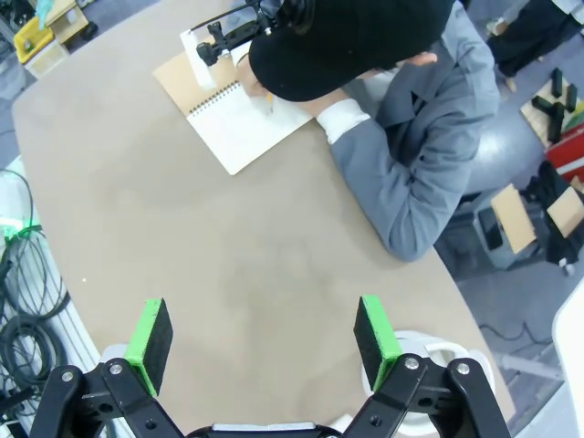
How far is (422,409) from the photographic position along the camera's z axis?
91mm

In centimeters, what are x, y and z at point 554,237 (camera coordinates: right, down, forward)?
(105.5, 4.6, 104.3)

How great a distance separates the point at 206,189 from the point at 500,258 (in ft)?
3.48

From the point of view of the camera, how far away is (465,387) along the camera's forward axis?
0.08 m

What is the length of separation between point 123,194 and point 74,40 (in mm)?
1757

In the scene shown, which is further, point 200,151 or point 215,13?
point 215,13

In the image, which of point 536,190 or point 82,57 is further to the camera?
point 536,190

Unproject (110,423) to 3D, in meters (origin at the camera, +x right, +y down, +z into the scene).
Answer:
(-0.422, 0.457, 0.587)

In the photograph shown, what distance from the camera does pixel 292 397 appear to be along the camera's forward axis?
49.6 centimetres

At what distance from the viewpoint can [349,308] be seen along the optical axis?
52.4 centimetres

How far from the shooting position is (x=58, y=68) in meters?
0.56

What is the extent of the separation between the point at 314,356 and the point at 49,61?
204.2 cm

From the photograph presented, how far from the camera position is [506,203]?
107.2cm

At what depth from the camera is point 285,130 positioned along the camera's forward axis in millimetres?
563

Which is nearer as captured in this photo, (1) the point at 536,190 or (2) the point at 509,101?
(1) the point at 536,190

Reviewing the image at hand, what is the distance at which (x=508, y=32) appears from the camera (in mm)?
1233

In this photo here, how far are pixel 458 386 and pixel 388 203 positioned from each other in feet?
1.39
